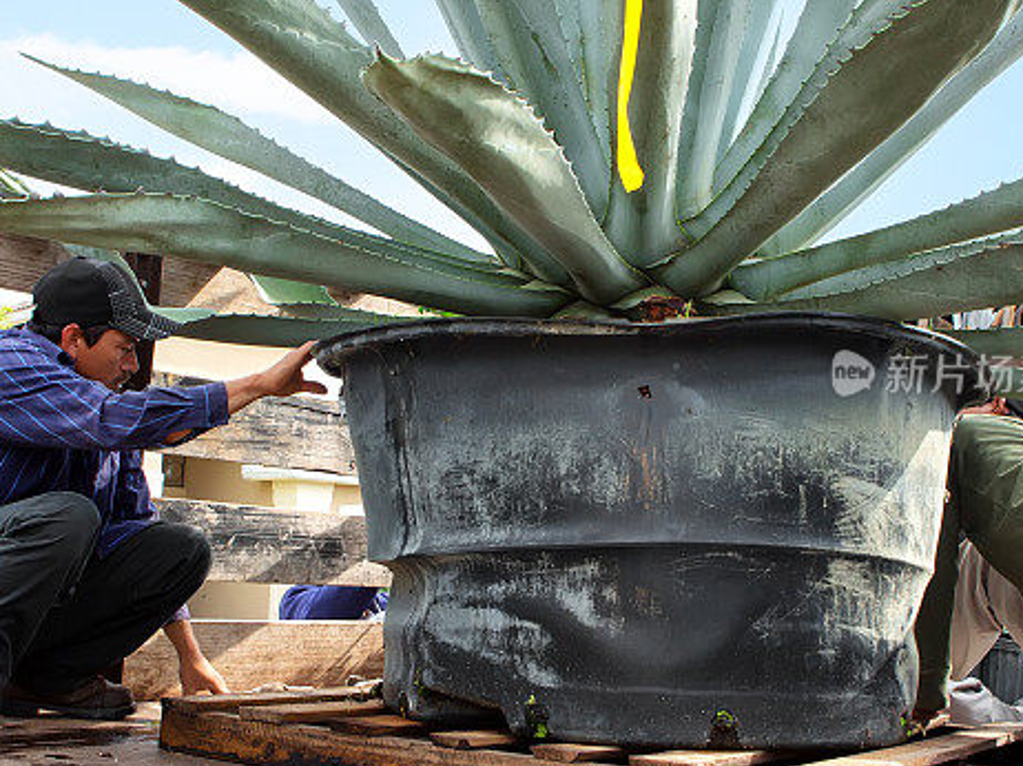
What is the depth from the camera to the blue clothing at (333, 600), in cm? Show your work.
Edge pixels: (279, 602), (387, 602)
Real size across the line of sight: about 32.7 cm
Apparent size = 387 - 279 = 108 px
Focal length: about 1310 px
Distance from the camera = focal length * real size / apparent size = 1310 * 32.7 / 108 = 396.6 cm
